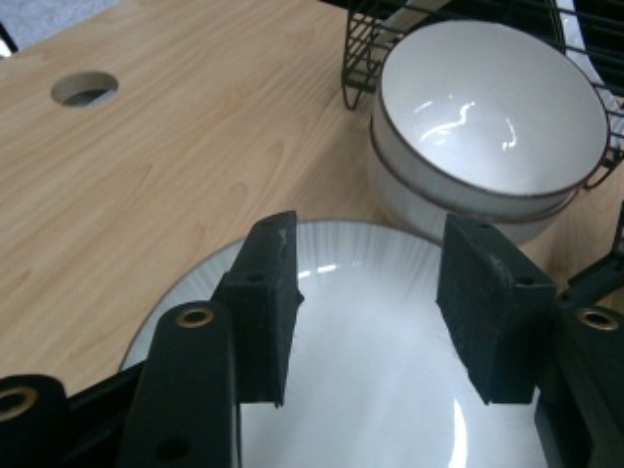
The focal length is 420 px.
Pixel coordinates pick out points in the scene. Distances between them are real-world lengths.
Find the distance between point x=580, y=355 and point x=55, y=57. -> roughly 437 millimetres
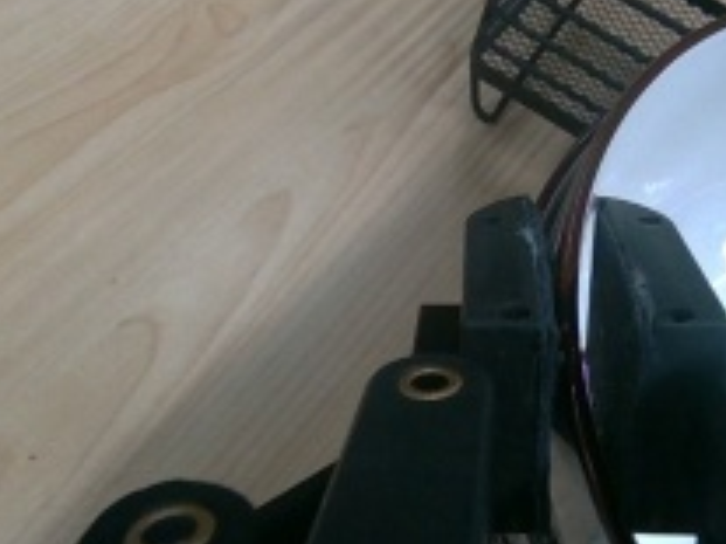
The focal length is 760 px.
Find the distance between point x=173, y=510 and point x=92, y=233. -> roughly 163 millimetres
